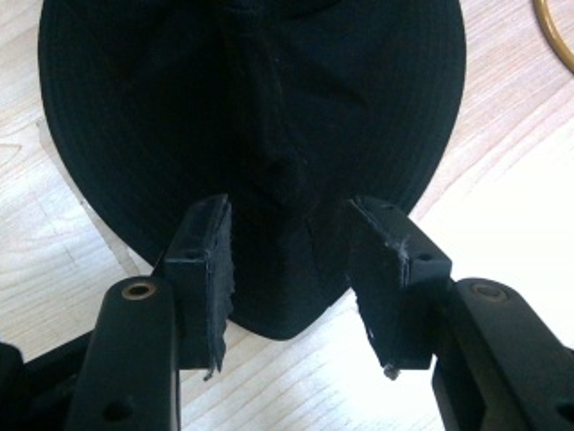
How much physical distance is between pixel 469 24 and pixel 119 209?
237mm

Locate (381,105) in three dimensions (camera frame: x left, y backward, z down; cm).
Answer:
(-5.1, -21.7, -6.0)

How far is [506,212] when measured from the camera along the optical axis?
0.754 ft

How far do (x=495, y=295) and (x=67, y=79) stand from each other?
238 mm

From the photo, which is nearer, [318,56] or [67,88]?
[318,56]

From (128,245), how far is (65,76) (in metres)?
0.107

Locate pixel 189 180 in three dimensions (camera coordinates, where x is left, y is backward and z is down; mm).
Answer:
(51, -201, -18)

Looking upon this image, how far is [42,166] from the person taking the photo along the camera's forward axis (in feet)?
0.706

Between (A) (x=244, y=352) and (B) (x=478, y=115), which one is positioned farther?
(B) (x=478, y=115)

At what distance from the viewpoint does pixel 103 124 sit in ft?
0.691

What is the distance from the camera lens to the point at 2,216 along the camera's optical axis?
0.686 ft

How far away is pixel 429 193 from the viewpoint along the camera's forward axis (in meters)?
0.228

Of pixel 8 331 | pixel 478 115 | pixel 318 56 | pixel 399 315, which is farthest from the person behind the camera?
pixel 478 115

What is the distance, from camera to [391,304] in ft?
0.270

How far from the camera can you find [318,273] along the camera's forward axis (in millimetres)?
197

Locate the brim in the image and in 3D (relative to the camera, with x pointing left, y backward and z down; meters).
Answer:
[269, 270], at (0.009, -0.192, 0.027)

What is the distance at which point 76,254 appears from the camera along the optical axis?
0.209 m

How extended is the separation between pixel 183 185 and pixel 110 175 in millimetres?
45
